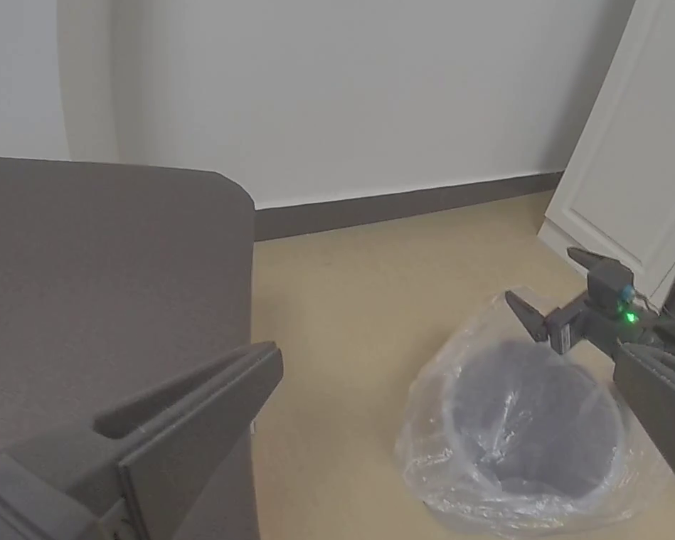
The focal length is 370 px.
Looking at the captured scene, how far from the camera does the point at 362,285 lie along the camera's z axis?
33.14 inches

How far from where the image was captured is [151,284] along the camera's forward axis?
0.210 meters

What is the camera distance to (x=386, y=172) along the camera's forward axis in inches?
35.60

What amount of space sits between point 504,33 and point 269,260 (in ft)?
2.600

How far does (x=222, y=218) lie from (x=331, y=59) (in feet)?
1.727

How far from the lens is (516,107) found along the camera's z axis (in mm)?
903

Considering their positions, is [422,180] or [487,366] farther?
[422,180]

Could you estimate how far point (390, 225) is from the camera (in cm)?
100.9

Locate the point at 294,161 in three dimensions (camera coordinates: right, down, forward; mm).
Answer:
(-98, -228, 787)

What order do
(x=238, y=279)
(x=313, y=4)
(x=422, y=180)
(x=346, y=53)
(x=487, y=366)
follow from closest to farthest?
(x=238, y=279) < (x=487, y=366) < (x=313, y=4) < (x=346, y=53) < (x=422, y=180)

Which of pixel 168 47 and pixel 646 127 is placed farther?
pixel 646 127

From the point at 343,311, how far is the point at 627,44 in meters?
0.921

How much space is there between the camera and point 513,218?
110.2cm

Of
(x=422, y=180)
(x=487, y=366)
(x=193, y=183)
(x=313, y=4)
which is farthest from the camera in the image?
(x=422, y=180)

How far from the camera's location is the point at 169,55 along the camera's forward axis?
549 millimetres

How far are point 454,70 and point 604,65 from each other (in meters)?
0.698

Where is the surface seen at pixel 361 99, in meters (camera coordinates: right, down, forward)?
(0.040, -0.356, 0.731)

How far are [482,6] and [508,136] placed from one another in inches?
17.28

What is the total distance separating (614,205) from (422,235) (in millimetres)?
529

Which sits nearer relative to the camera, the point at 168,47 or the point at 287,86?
the point at 168,47

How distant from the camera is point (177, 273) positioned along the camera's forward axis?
0.722 ft

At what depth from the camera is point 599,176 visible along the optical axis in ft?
2.544

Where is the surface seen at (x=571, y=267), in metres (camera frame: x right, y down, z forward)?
(0.671, 0.023, 0.945)
